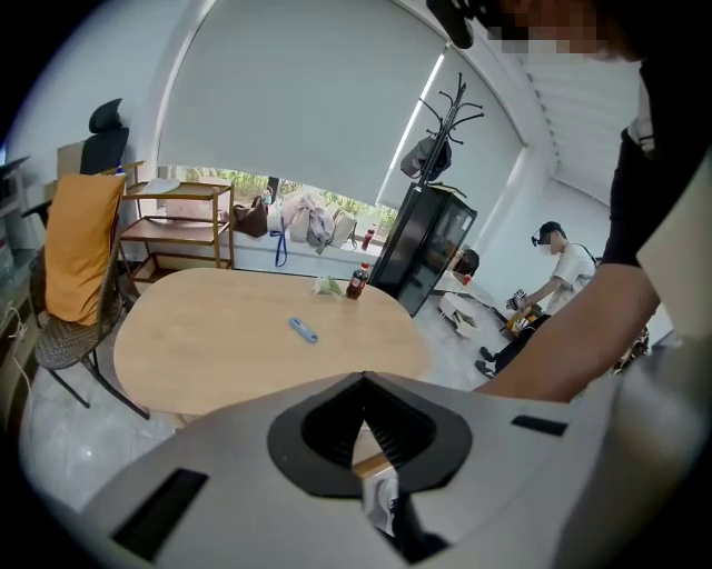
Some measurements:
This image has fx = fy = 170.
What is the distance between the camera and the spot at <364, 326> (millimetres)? 581 millimetres or so.
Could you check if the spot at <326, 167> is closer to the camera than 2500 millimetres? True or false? true
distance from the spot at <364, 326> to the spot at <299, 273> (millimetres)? Roughly 905 millimetres in a straight line.
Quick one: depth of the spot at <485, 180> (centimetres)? 152.0 centimetres.
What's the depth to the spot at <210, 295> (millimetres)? About 427 millimetres from the camera.
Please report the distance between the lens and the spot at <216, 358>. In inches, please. That's 11.9 inches.
